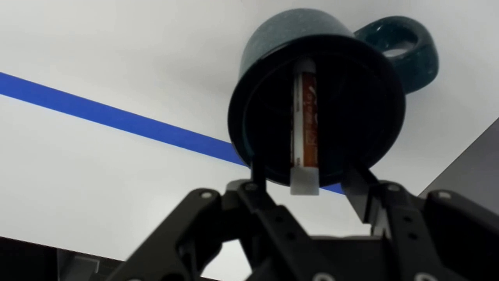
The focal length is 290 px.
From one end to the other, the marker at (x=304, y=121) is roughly 89 mm.
